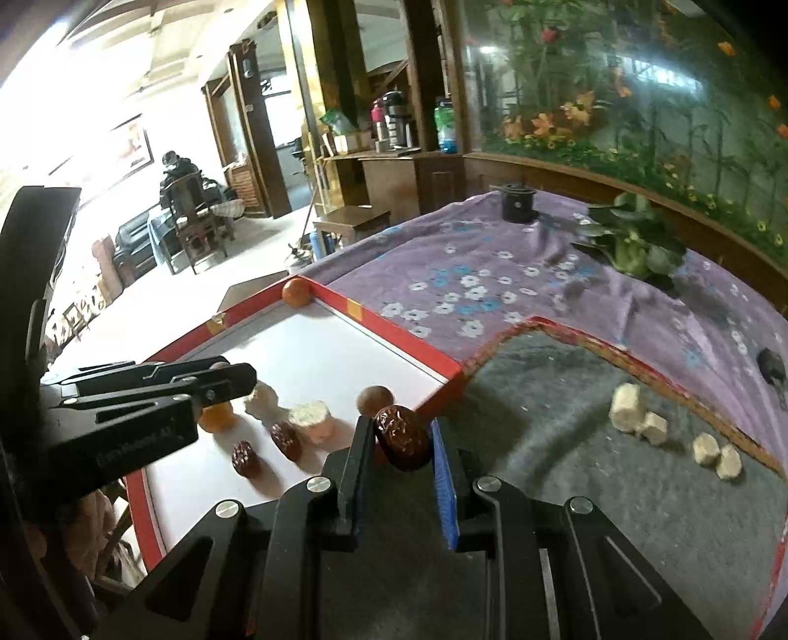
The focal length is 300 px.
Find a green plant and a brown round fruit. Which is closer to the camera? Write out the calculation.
Green plant: at (630, 236), depth ≈ 29.5 cm
Brown round fruit: at (373, 399), depth ≈ 20.4 cm
Compare the depths: 20.4 < 29.5
Closer: brown round fruit
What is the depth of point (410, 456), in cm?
10.7
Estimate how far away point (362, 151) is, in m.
1.662
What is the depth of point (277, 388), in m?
0.249
